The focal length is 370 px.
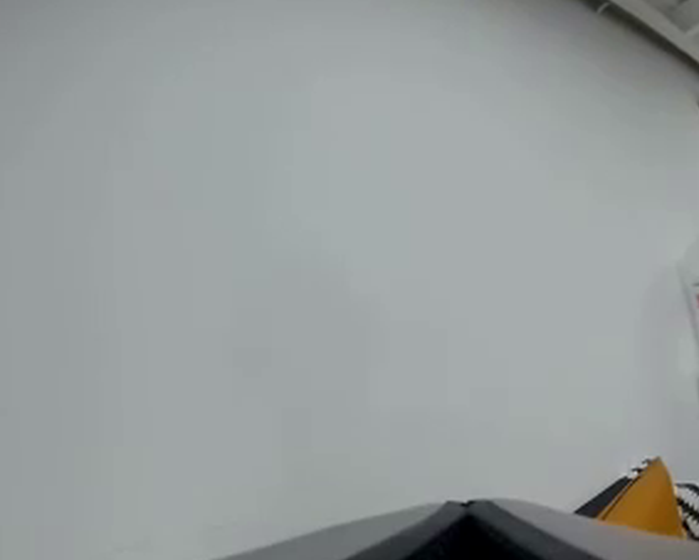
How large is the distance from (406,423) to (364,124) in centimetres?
66.3

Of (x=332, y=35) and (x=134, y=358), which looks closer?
(x=134, y=358)

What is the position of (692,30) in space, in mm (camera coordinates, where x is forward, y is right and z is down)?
(1371, 1849, -1560)

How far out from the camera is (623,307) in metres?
0.906

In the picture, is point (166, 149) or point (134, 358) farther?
point (166, 149)

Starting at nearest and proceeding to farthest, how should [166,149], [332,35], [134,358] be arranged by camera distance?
[134,358]
[166,149]
[332,35]

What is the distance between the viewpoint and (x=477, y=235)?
840 millimetres

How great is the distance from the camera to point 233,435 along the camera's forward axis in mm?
611

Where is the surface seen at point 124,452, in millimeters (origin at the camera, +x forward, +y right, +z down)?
(563, -386, 272)

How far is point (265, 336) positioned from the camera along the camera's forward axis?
2.203ft

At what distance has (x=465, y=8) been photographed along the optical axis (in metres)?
1.074

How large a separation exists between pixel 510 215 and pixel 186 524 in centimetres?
95.6

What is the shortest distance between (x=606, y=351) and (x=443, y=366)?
525 millimetres

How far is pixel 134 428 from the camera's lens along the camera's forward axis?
22.79 inches

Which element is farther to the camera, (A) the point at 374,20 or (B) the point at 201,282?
(A) the point at 374,20

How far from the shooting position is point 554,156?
98.7 cm

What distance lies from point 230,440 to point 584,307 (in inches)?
35.47

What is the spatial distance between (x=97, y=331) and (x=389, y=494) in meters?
0.594

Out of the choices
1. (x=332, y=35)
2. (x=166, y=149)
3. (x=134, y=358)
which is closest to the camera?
(x=134, y=358)

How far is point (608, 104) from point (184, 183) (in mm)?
1458

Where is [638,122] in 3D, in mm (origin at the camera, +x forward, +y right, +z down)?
(1201, 1153, -709)

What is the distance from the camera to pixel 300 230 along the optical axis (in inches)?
29.19

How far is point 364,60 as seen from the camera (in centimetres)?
89.8
